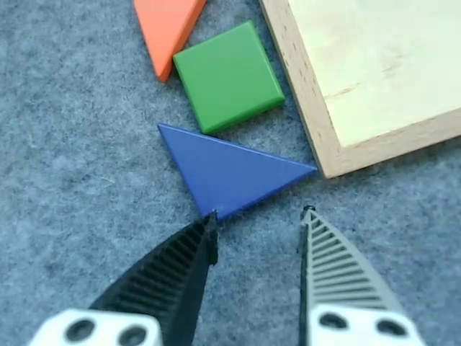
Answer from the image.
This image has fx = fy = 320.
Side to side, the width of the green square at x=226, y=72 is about 0.034 m.
